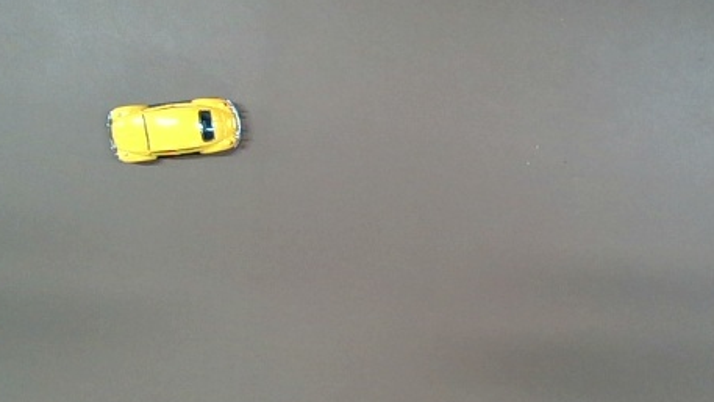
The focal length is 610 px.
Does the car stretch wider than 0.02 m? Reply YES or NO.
YES

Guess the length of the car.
0.107 m

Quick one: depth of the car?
0.487 m

